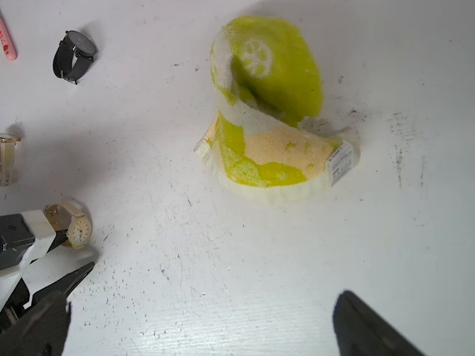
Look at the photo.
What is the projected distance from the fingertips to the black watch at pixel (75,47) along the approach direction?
12.2 in.
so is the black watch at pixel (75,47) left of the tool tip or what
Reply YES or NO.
YES.
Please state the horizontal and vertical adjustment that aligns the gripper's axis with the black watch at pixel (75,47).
Left: 6.6 in, then up: 1.7 in.
